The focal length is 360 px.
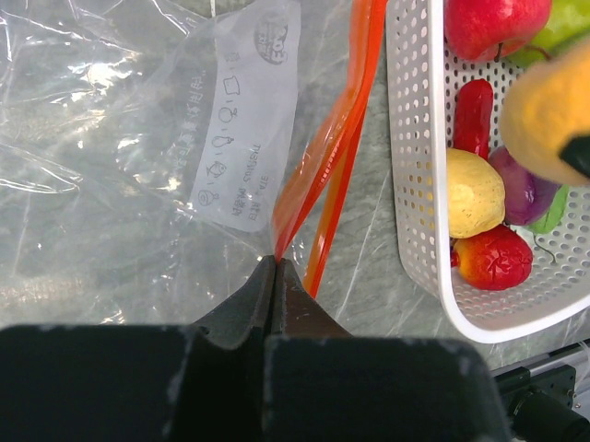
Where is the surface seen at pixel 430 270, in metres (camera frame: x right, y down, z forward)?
(0.110, 0.038, 0.288)

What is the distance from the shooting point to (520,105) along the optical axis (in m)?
0.204

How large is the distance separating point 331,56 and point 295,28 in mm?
37

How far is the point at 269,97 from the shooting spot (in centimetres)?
28.2

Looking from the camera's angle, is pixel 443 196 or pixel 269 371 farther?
pixel 443 196

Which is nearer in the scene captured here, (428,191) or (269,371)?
(269,371)

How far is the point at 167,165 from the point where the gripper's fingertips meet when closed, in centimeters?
15.4

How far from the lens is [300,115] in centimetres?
29.4

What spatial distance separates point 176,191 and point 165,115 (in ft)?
0.180

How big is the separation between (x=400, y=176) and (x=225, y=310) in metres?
0.254

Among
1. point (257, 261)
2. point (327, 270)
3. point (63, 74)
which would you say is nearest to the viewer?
point (63, 74)

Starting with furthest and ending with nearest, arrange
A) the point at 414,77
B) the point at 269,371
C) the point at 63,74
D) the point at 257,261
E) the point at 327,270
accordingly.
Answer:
the point at 327,270 → the point at 257,261 → the point at 414,77 → the point at 63,74 → the point at 269,371

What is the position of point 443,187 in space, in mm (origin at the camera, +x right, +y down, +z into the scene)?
(104, -25, 250)

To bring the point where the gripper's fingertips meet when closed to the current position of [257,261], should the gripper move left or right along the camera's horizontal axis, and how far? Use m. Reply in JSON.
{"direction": "left", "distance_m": 0.024}

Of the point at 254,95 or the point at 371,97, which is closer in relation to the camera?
the point at 254,95

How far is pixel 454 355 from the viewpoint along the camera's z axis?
0.104 ft

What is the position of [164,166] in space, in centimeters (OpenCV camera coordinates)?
(-9.4, -4.2, 26.1)

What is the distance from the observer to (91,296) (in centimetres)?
25.6

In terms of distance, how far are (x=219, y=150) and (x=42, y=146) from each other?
4.53 inches

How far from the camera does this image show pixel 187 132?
0.264 metres

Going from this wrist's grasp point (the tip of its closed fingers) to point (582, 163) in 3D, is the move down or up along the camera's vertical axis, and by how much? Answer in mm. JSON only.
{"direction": "up", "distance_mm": 48}

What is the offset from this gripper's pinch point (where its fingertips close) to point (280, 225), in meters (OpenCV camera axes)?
(0.001, -0.017, -0.014)

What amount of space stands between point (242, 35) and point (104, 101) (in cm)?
11.0

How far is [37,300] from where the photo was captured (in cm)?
24.3

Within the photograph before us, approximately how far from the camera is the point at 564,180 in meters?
0.198

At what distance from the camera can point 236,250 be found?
291 mm

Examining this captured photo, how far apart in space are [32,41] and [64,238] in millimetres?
125
